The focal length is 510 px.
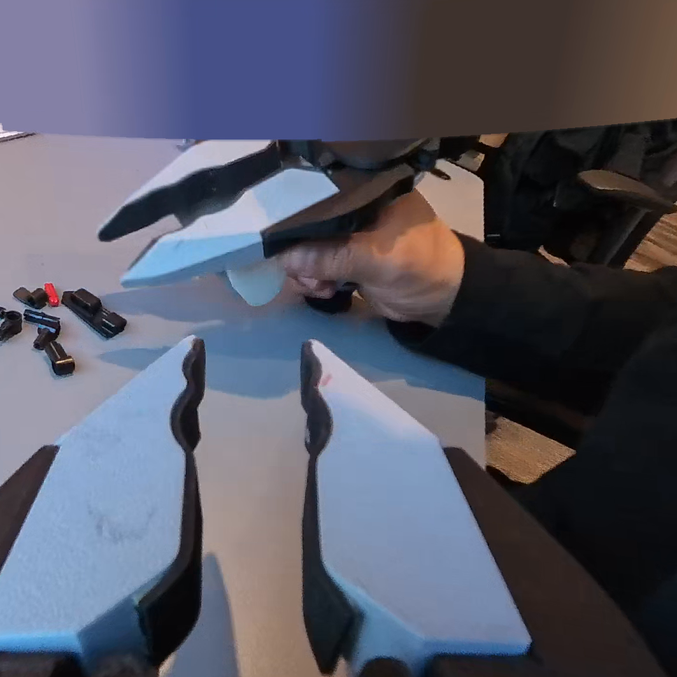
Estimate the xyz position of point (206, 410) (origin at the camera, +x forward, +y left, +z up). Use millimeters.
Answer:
(230, 64, -34)

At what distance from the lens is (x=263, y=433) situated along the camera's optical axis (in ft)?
0.772

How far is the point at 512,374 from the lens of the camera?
0.370m

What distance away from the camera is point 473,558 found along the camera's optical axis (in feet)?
0.245

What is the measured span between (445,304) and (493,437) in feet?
4.361

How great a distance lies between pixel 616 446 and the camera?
0.248 metres

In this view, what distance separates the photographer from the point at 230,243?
0.715 feet

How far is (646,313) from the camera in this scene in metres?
0.355

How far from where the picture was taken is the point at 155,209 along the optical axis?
0.241 metres

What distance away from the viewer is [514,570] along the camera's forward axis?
2.90 inches

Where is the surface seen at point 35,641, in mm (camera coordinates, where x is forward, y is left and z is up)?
(54, 37, -37)

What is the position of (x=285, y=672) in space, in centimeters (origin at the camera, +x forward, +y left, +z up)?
(15.7, 1.8, -11.1)

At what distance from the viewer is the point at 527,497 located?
297mm
